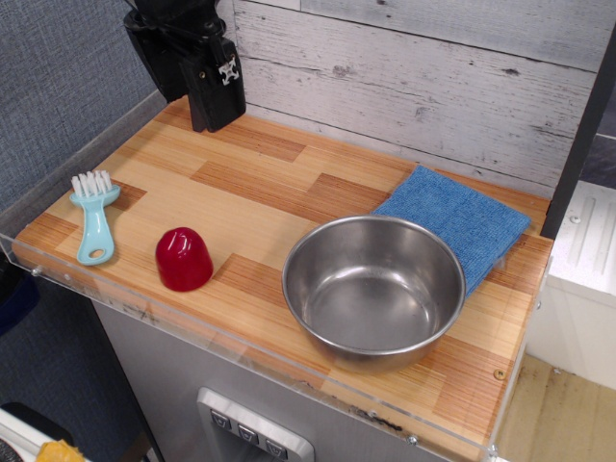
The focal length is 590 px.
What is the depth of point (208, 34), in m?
0.292
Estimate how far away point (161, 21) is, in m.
0.309
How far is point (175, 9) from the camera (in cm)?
31.0
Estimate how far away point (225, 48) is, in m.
0.311
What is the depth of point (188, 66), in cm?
30.9
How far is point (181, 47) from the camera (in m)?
0.326
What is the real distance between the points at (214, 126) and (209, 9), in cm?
6.4
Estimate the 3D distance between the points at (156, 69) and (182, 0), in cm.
6.4
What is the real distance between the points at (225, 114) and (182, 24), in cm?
5.7
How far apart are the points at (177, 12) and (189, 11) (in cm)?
0.6
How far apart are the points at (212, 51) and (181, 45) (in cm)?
3.1
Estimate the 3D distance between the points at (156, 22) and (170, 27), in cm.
1.2
